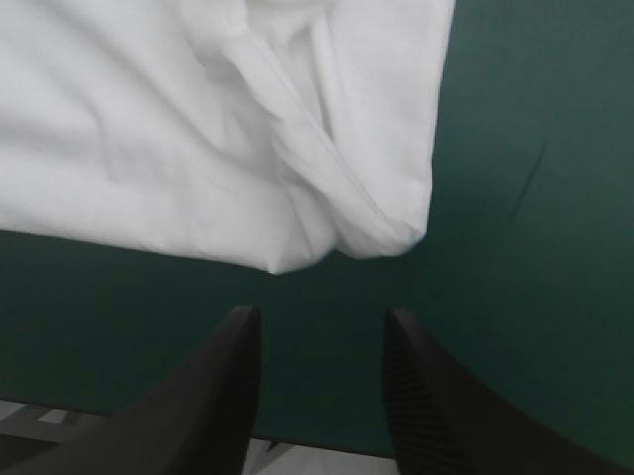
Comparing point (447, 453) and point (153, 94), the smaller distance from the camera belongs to point (447, 453).
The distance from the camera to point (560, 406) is 21 cm.
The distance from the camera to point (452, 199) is 20 cm.
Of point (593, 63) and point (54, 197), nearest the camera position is point (593, 63).
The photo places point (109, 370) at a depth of 24 cm.
